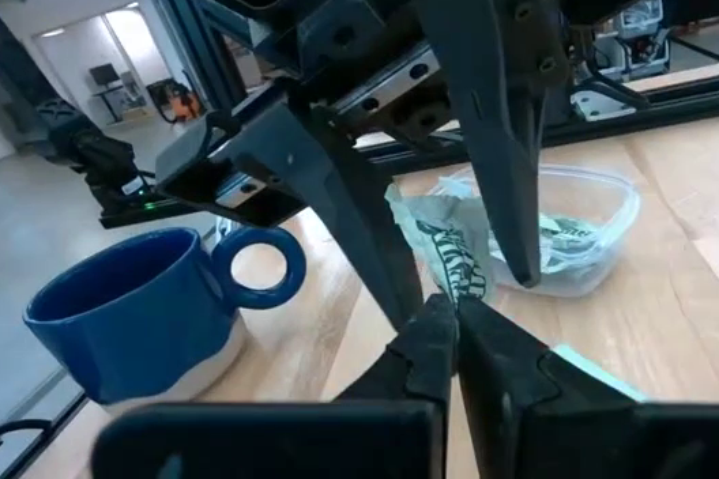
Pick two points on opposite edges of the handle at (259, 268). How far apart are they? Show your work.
Real size: about 6.0 cm
Edges: (214, 268), (305, 268)
Size in the image = 305 - 214 = 91 px
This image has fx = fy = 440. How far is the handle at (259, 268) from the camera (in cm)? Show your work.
Distance from the camera = focal length * real size / size in the image = 440 * 6.0 / 91 = 29.0 cm
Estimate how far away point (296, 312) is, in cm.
33.7
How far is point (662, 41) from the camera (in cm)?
175.2
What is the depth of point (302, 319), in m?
0.33
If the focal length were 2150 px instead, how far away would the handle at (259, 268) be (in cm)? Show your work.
Distance from the camera = focal length * real size / size in the image = 2150 * 6.0 / 91 = 141.8 cm
